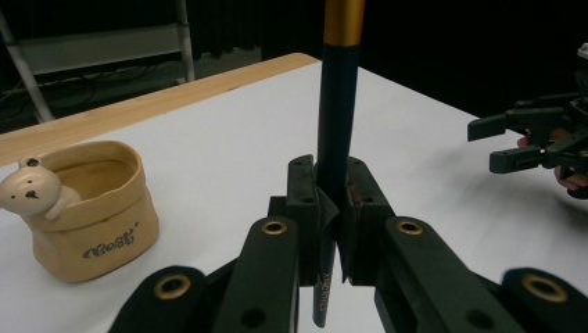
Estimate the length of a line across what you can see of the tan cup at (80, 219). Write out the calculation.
Actual span ≈ 9.8 cm
Edges: (61, 149), (97, 277)
Span in the image = √((97 - 61)² + (277 - 149)²) = 133 px
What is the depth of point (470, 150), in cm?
42.6
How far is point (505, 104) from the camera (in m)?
0.762
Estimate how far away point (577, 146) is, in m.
0.266
